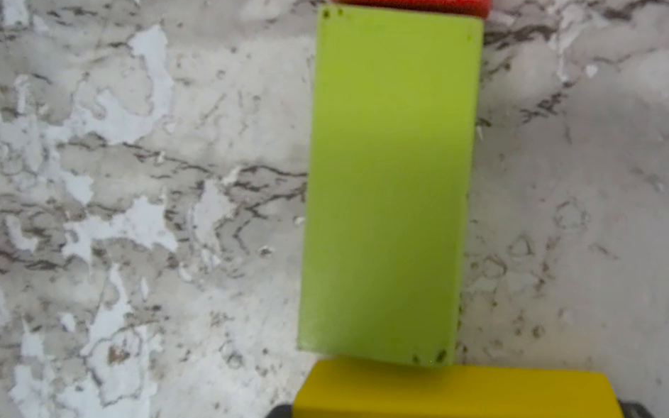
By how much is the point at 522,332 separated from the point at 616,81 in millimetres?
52

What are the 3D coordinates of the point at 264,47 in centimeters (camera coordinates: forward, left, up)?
(10.6, 1.4, 3.3)

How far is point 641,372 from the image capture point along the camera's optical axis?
9.1cm

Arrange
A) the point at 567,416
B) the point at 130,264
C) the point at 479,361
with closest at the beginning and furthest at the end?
1. the point at 567,416
2. the point at 479,361
3. the point at 130,264

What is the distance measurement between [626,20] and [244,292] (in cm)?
9.8

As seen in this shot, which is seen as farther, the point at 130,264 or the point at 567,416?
the point at 130,264

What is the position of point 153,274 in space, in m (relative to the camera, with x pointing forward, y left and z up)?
(0.121, 0.039, -0.013)

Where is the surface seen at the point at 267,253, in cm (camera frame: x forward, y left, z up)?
(11.2, 1.3, -0.9)

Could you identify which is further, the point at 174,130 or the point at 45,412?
the point at 45,412

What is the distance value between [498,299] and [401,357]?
0.95 inches

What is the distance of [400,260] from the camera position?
8.8 cm

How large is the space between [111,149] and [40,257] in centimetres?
3.0

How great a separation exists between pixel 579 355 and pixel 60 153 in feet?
0.400

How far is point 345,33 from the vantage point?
0.280 feet

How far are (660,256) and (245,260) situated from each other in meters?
0.089

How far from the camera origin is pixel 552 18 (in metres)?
0.086

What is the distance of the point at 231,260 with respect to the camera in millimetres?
115

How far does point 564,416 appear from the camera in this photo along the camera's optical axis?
8.1 centimetres

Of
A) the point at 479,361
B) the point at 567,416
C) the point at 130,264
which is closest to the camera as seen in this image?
the point at 567,416

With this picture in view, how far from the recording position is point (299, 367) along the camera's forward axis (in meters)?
0.114

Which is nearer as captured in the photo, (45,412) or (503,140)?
(503,140)

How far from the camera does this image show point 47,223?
0.127m

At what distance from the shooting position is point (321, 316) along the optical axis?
9.5cm
